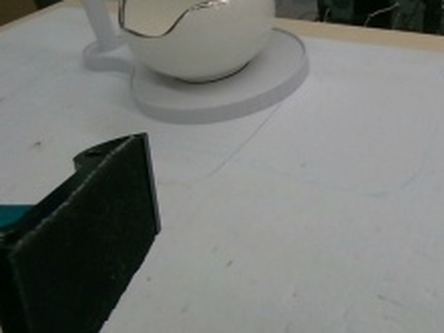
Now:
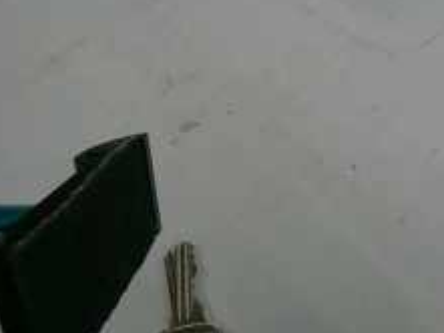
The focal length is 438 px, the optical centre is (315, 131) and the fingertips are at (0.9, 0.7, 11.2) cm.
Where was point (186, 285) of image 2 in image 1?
out of view
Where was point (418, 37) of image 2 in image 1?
[209, 168]
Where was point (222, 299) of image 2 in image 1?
out of view
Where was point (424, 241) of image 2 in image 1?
[202, 320]
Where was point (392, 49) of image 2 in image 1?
[188, 182]
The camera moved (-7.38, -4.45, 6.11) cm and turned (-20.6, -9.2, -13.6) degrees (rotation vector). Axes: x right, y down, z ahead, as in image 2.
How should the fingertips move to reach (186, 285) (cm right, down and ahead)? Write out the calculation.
In image 1: out of view, so can't triangulate
Depth by eye ≈ 16.5 cm
Right of the camera = (x - centre x) · depth / focal length = (186 - 315) · 16.5 / 438 = -4.9 cm
Down from the camera = (y - centre y) · depth / focal length = (285 - 131) · 16.5 / 438 = 5.8 cm
From the fingertips = (right, down, depth) - fingertips = (-4.9, 5.8, 16.5) - (0.9, 0.7, 11.2) = (-5.8, 5.1, 5.3) cm
Between the fingers? no
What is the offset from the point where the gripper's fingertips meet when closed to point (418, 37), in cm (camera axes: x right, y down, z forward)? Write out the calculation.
In image 1: (209, 168)
Lens distortion: small
Without the rotation = (209, 168) rotated by (20.6, 9.2, 13.6) degrees = (292, -9)
Parallax in x = 292 - 418 = -126 px
Pixels from centre = 292 - 315 = -23 px
Depth = (focal length · move right - pixels from centre · move ahead) / parallax = (438 · (-7.38) - (-23) · 6.11) / (-126) = (-3232.44 - (-140.53)) / (-126) = -3091.91 / (-126) = 24.5 cm
Right of the camera = (x - centre x) · depth / focal length = (418 - 315) · 24.5 / 438 = 5.8 cm
Down from the camera = (y - centre y) · depth / focal length = (37 - 131) · 24.5 / 438 = -5.3 cm
From the fingertips = (right, down, depth) - fingertips = (5.8, -5.3, 24.5) - (0.9, 0.7, 11.2) = (4.9, -6.0, 13.3) cm
Between the fingers? no
